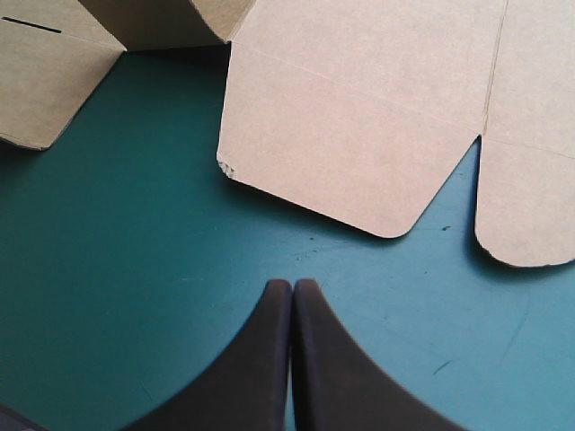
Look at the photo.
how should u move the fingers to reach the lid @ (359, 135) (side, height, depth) Right by 0.047 m, up by 0.006 m, forward by 0.189 m.
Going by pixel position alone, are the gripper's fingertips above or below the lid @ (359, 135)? Below.
